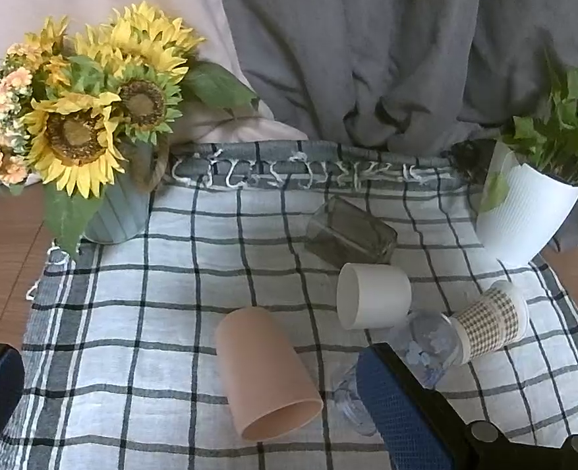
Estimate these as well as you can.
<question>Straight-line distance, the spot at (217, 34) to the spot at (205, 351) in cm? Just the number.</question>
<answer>39.1</answer>
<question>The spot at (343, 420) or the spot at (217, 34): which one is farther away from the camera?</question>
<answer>spot at (217, 34)</answer>
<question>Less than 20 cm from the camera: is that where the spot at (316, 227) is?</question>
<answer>No</answer>
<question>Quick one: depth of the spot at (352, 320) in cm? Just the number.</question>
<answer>41.0</answer>
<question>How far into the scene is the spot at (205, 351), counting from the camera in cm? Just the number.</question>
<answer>39.6</answer>
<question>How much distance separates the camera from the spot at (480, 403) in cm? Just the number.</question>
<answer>38.2</answer>
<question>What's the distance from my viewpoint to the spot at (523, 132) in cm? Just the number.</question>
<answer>40.8</answer>
